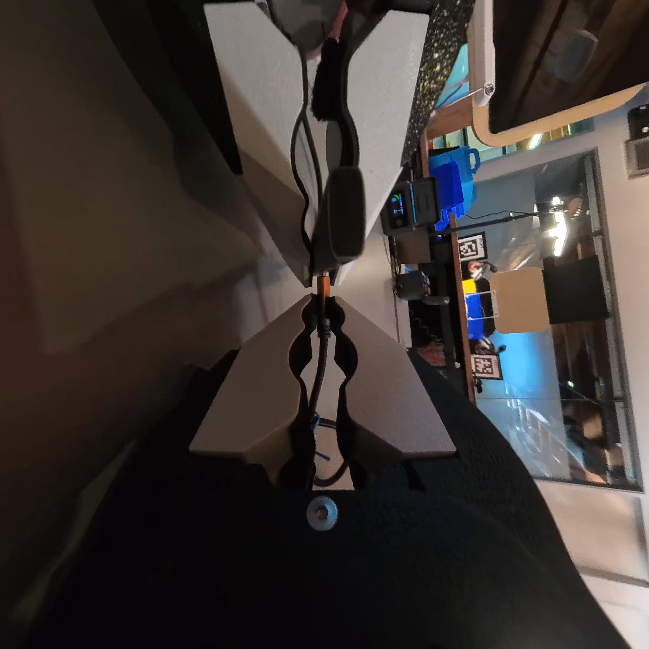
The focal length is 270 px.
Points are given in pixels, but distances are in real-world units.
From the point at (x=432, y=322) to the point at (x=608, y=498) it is 3.35 metres.
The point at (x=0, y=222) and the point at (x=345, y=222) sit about 0.08 metres from each other.
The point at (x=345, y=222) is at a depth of 0.06 metres.
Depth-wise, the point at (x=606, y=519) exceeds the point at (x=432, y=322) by 1.29 metres.
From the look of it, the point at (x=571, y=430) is 3.15 metres from the camera.
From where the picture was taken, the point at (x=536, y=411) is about 3.29 metres away.
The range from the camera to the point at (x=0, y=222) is 0.06 metres.
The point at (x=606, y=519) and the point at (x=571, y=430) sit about 0.96 metres from each other.
